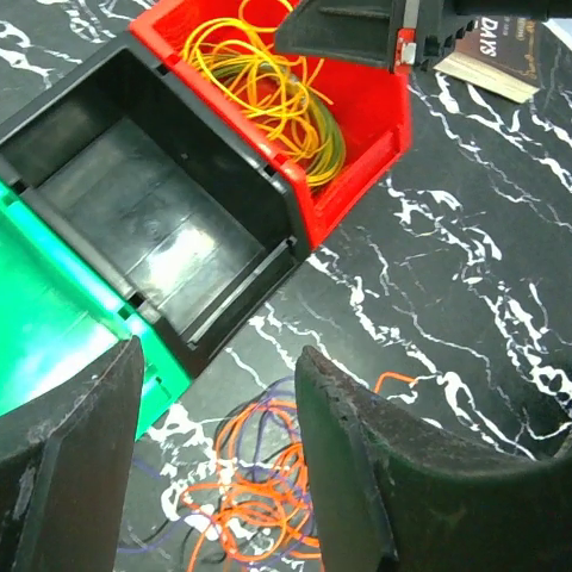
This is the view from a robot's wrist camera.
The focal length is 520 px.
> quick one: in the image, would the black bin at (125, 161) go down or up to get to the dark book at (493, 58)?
up
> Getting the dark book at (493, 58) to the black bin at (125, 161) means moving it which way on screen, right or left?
left
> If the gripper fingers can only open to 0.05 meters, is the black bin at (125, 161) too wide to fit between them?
yep
